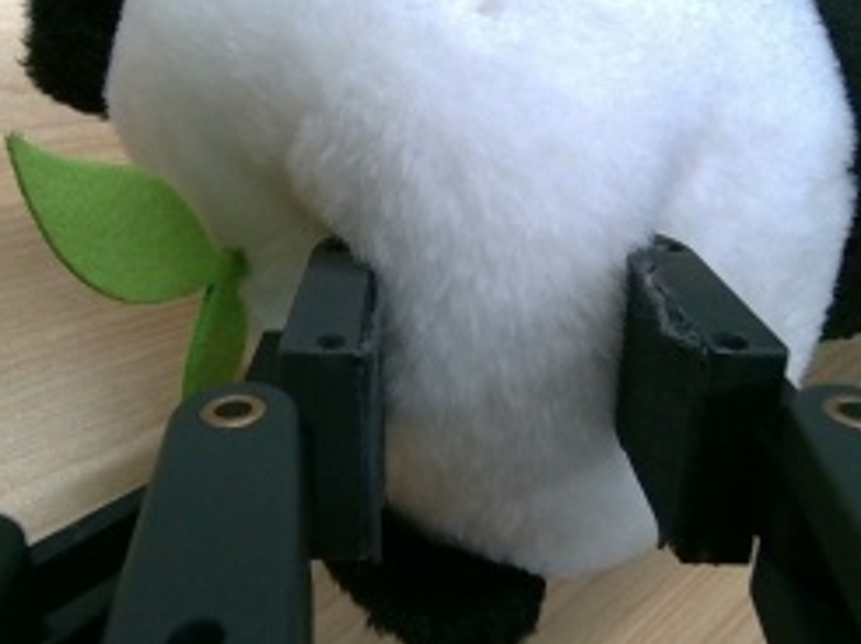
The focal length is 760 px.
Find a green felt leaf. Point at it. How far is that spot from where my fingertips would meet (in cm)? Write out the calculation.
Where the fingertips would meet: pixel (488, 323), depth ≈ 11.2 cm
Green felt leaf: pixel (113, 229), depth ≈ 11.7 cm
Ahead = object depth - fingertip depth = 11.7 - 11.2 = 0.5 cm
Right of the fingertips ≈ -5.7 cm
Down from the fingertips ≈ -1.4 cm
Distance = √(ahead² + right² + down²) = √(0.5² + (-5.7)² + (-1.4)²) = 5.9 cm
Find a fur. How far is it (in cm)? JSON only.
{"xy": [502, 386], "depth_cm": 10.6}
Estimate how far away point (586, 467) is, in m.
0.109
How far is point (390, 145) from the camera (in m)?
0.101
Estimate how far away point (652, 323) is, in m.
0.083
